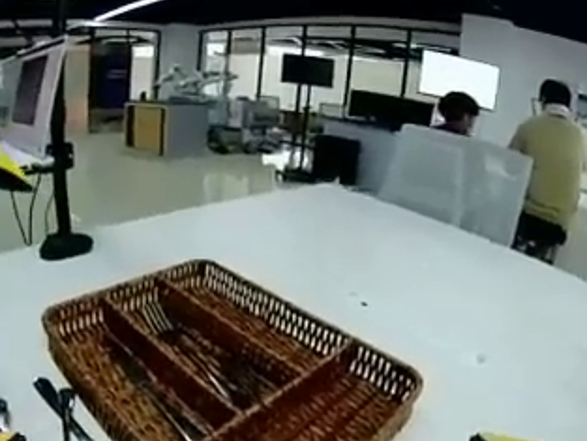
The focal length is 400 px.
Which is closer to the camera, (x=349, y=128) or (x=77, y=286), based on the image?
(x=77, y=286)

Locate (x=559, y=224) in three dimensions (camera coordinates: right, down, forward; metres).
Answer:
(1.517, -0.035, 1.886)

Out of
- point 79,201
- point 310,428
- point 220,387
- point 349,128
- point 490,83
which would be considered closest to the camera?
point 310,428

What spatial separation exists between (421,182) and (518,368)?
808 mm

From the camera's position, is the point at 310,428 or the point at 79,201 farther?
the point at 79,201

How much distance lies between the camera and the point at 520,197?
40.74 inches

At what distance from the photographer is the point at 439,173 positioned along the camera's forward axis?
1.18 meters

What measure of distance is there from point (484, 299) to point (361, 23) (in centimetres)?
567.4

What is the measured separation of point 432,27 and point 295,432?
5885mm

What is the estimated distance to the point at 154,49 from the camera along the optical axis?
5878 mm

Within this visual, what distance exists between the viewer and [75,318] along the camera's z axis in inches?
16.30

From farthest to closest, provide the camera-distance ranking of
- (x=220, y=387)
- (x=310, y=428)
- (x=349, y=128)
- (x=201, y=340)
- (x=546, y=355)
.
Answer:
1. (x=349, y=128)
2. (x=546, y=355)
3. (x=201, y=340)
4. (x=220, y=387)
5. (x=310, y=428)

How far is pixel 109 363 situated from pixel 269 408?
7.62 inches

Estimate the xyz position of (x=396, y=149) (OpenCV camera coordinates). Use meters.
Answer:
(0.342, -0.239, 1.272)

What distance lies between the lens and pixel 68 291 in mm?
513

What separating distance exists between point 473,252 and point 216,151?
501.5 cm

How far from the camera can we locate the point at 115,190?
11.890 feet

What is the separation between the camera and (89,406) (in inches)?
12.31

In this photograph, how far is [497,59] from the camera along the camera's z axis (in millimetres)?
4303

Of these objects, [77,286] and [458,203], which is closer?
[77,286]

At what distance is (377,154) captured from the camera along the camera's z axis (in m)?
4.40

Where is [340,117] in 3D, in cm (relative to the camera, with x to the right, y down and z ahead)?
(58.5, -125.5, 469.9)

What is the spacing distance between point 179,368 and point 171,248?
37.4cm
